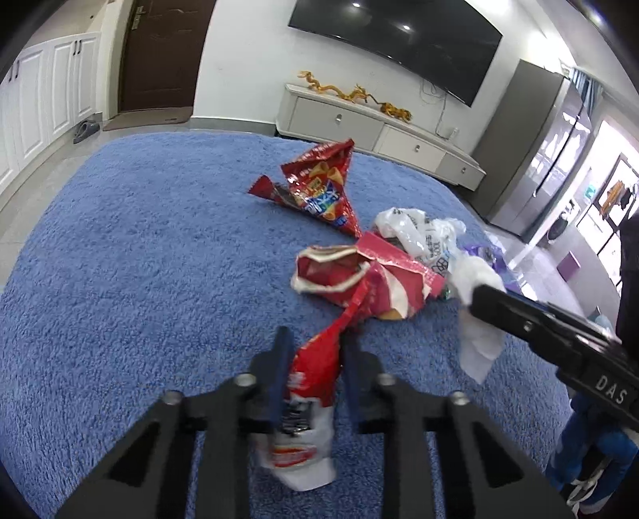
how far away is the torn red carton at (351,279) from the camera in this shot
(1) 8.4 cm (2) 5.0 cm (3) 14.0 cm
3
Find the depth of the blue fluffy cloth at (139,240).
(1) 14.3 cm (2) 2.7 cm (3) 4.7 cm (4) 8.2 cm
1
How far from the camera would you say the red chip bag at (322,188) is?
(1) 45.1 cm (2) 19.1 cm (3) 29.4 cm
2
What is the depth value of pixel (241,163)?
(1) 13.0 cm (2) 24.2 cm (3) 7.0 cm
2
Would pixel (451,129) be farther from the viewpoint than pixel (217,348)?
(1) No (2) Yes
2
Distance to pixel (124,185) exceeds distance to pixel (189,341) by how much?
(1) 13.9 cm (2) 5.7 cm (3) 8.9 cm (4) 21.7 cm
2
